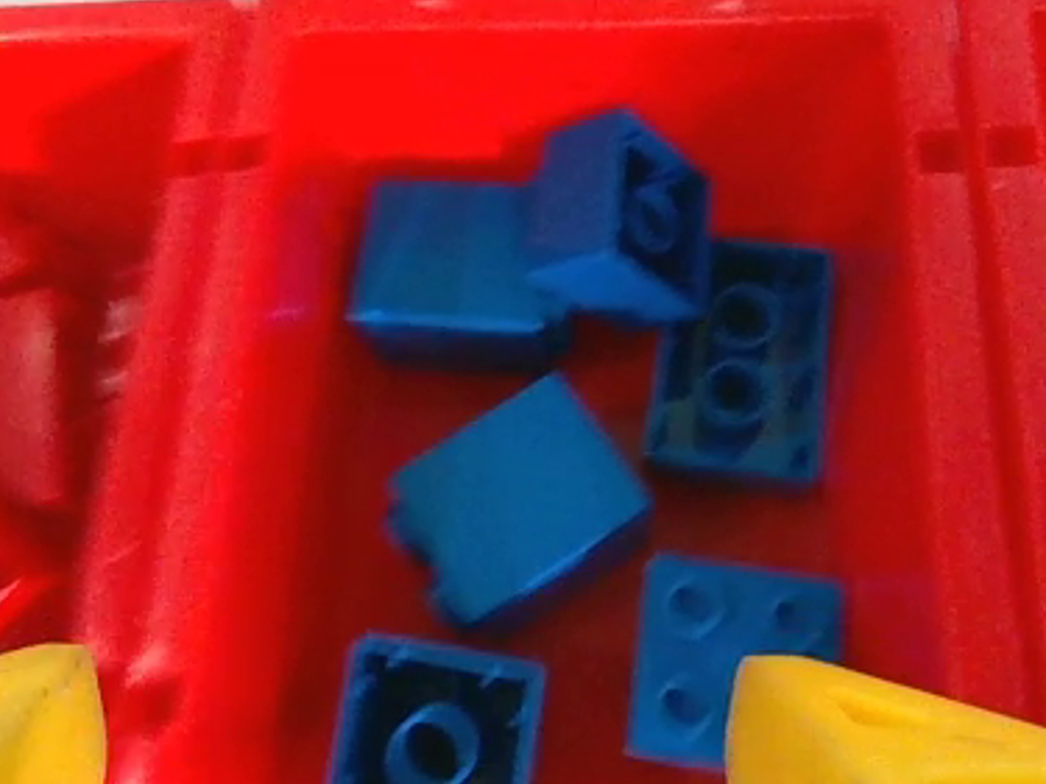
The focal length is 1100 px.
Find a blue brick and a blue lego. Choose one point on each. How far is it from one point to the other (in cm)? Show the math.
Blue brick: pixel (709, 612), depth: about 18.0 cm
Blue lego: pixel (430, 765), depth: about 18.0 cm
Offset across the image: about 5.2 cm
Depth offset = 18.0 - 18.0 = 0.0 cm
Straight-line distance = sqrt(offset across the image^2 + depth offset^2) = sqrt(5.2^2 + 0.0^2) = 5.2 cm
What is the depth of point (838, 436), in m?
0.204
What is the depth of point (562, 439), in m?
0.205
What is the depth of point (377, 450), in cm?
24.1
